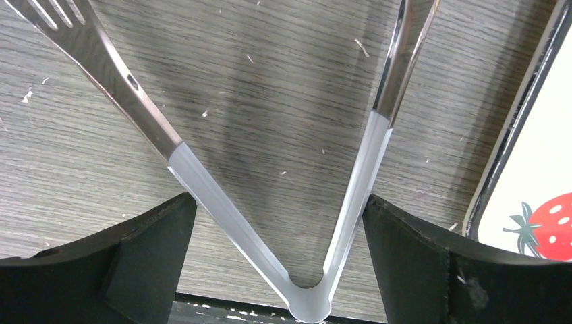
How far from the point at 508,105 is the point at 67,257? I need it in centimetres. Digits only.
18.6
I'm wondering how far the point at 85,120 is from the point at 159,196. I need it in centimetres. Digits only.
5.1
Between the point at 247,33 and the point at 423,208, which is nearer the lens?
point at 247,33
